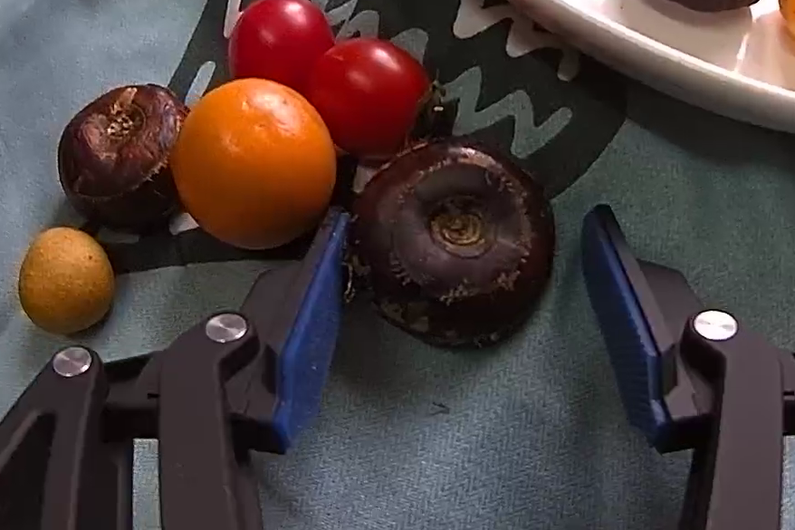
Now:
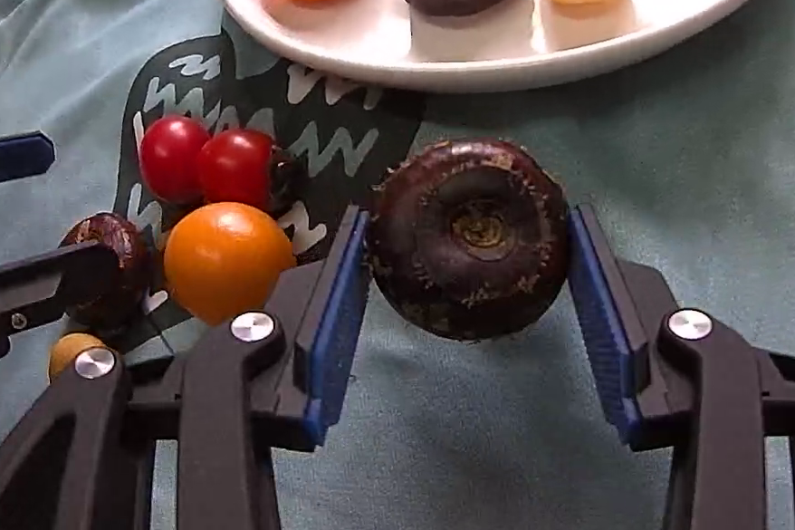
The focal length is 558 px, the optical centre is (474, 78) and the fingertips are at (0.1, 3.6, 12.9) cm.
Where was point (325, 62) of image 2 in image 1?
out of view
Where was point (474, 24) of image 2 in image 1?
[703, 23]
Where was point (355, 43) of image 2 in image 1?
out of view
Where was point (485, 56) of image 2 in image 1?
[722, 65]
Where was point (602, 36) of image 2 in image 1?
out of view
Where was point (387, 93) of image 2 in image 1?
[586, 67]
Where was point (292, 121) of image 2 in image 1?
[450, 58]
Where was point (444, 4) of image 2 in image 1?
out of view
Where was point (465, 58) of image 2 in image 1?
[703, 58]
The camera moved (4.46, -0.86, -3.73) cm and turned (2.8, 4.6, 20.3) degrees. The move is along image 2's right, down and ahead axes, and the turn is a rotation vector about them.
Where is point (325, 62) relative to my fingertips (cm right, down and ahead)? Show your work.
In image 1: out of view, so can't triangulate
Depth by eye: about 15.7 cm
Right of the camera = (x - centre x) * depth / focal length = (325 - 474) * 15.7 / 558 = -4.2 cm
Down from the camera = (y - centre y) * depth / focal length = (62 - 78) * 15.7 / 558 = -0.5 cm
From the fingertips = (right, down, depth) - fingertips = (-4.2, -0.5, 15.7) - (0.1, 3.6, 12.9) = (-4.3, -4.1, 2.8) cm
Would the fingertips close on that exact spot? no
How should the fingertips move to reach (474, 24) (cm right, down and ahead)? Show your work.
In image 1: (703, 23)
Lens distortion: small
Without the rotation = (703, 23) rotated by (-2.8, -4.6, -20.3) degrees = (625, -15)
Disparity in x = 625 - 474 = 151 px
Pixels from centre = 625 - 474 = 151 px
Depth = (focal length * move right - pixels from centre * move ahead) / disparity = (558 * 4.46 - 151 * (-3.73)) / 151 = (2488.68 - (-563.23)) / 151 = 3051.91 / 151 = 20.2 cm
Right of the camera = (x - centre x) * depth / focal length = (474 - 474) * 20.2 / 558 = 0.0 cm
Down from the camera = (y - centre y) * depth / focal length = (24 - 78) * 20.2 / 558 = -2.0 cm
From the fingertips = (right, down, depth) - fingertips = (0.0, -2.0, 20.2) - (0.1, 3.6, 12.9) = (-0.1, -5.6, 7.3) cm
Would the fingertips close on that exact spot? no
